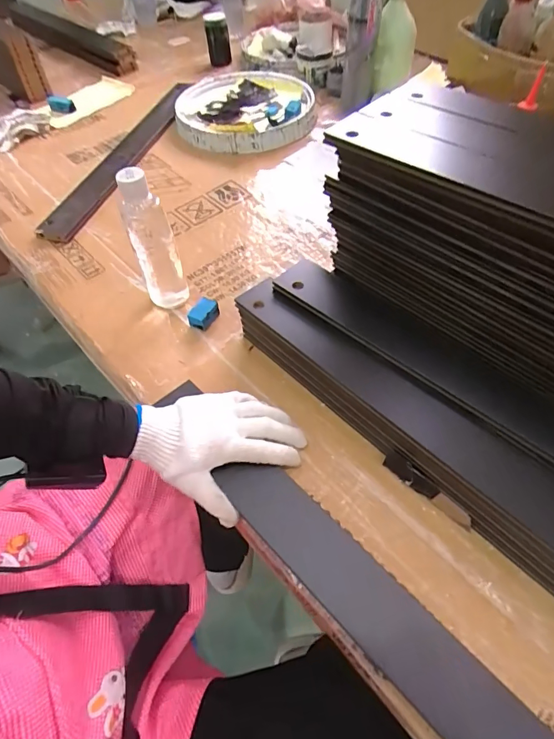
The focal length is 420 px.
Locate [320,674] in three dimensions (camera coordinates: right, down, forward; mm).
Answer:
(46, 320, 447)

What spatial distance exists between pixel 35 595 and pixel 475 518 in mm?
416

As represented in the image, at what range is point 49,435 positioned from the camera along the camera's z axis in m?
0.368

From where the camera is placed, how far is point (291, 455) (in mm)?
446

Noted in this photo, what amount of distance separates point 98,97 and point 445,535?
1112 millimetres

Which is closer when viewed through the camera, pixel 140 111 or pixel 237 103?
pixel 237 103

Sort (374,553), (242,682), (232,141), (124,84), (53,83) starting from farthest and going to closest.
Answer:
(53,83) → (124,84) → (232,141) → (242,682) → (374,553)

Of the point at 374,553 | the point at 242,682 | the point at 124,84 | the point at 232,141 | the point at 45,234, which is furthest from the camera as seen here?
the point at 124,84

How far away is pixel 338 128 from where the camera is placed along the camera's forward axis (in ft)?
1.481

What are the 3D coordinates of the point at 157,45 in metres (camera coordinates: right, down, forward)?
(-0.276, -0.748, 0.980)

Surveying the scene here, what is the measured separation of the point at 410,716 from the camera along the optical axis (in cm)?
33.6

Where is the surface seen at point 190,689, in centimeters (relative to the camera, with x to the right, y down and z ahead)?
(-8.8, 32.3, 42.9)

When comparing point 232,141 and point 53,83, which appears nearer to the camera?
point 232,141

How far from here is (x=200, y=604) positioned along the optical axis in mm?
536

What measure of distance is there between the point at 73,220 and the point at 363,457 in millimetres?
583

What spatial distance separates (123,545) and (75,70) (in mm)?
995

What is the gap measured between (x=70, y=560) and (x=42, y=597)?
63 millimetres

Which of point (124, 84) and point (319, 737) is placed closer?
point (319, 737)

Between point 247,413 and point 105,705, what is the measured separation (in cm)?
28.2

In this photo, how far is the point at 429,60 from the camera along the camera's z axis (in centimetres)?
87.9

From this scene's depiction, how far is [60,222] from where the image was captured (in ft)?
2.235

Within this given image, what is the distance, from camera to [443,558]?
1.317ft

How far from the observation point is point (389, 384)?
486mm
